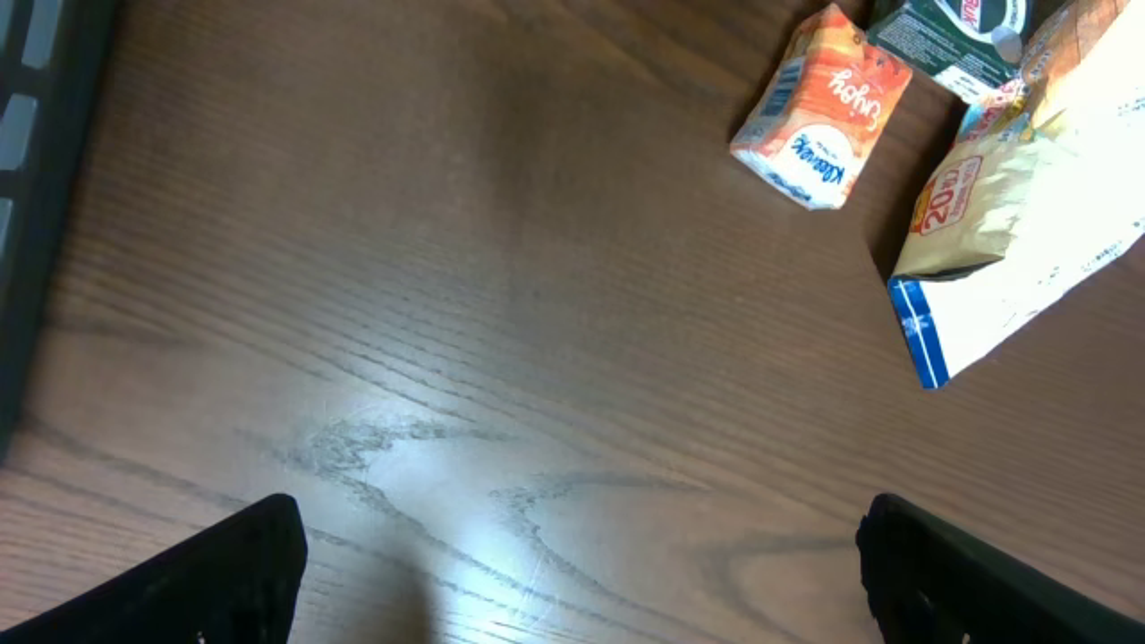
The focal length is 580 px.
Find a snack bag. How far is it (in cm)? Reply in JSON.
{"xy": [805, 140], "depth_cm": 24.7}
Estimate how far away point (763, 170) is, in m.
0.266
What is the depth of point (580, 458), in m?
0.291
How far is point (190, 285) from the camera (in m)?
0.252
